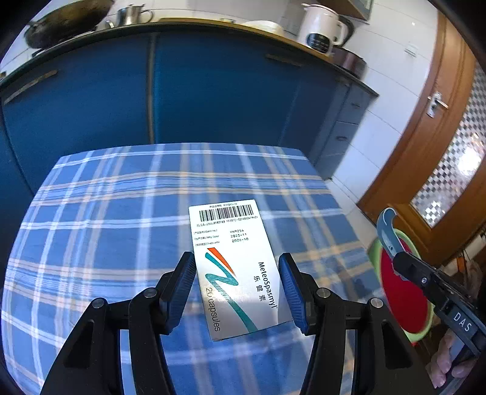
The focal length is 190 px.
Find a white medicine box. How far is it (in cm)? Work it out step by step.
Pixel: (238, 267)
Edges: (196, 275), (274, 258)
Apparent size = √((274 - 196)² + (275 - 258)²) = 80 px
Real size ≈ 4.8 cm
Distance from the camera = focal length · real size / apparent size = 190 · 4.8 / 80 = 11.4 cm
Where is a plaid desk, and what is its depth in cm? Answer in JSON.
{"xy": [106, 213], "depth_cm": 20.0}
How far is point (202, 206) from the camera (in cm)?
12.8
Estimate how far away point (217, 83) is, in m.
0.39
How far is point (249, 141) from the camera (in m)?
0.60
